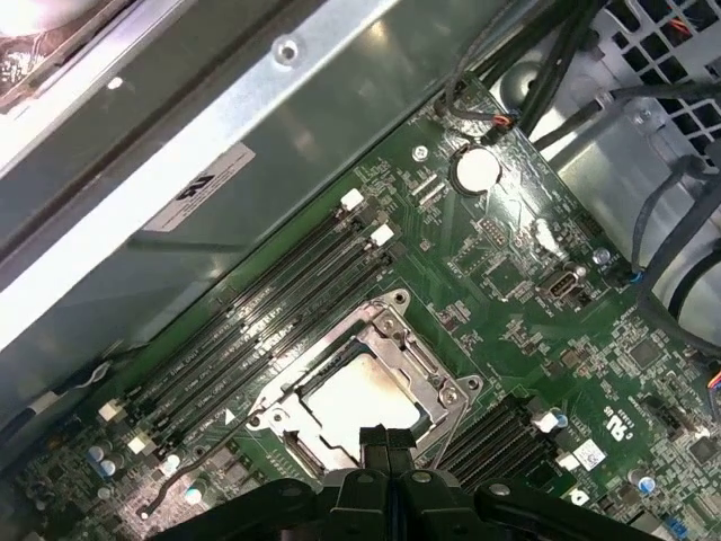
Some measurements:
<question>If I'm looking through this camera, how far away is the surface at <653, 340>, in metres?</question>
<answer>0.222 m</answer>
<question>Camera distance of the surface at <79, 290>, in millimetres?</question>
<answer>109 mm</answer>
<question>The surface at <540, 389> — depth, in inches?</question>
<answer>8.8 in</answer>
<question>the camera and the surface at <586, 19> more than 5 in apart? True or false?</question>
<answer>true</answer>
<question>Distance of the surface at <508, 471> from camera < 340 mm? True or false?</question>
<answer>true</answer>
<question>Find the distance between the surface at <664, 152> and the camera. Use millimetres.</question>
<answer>230 mm</answer>
